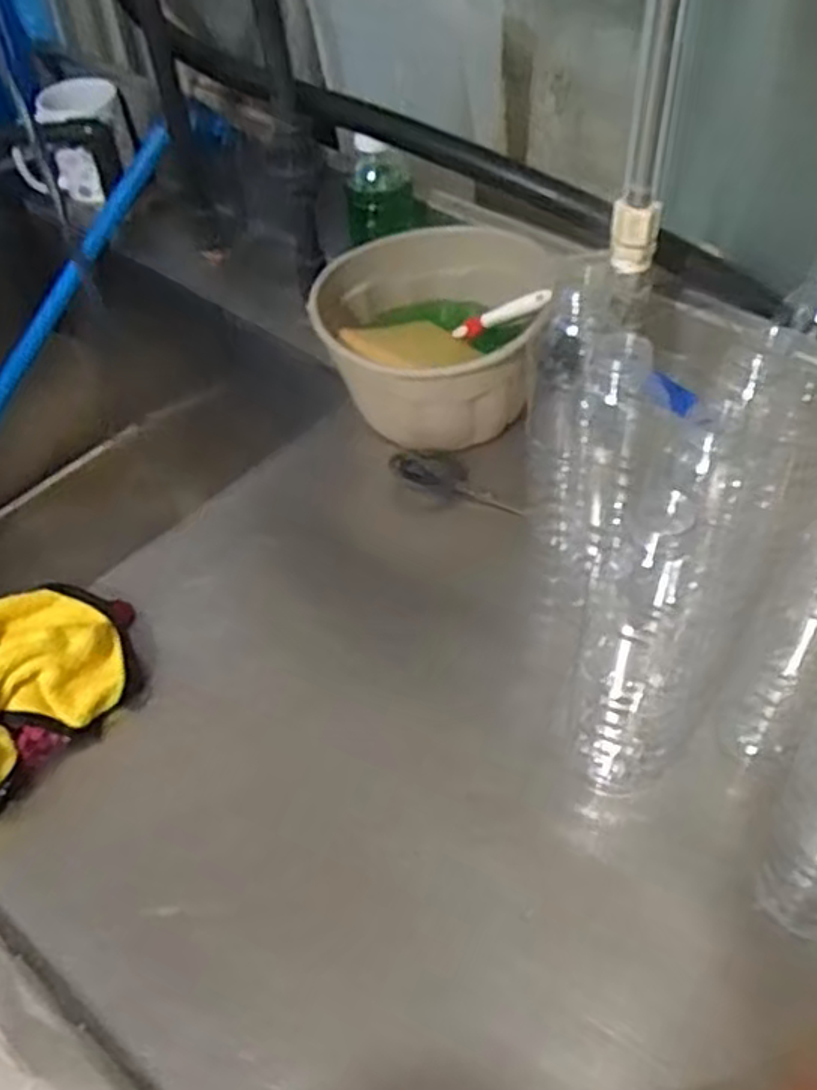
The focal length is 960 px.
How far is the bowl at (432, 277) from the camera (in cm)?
73.0
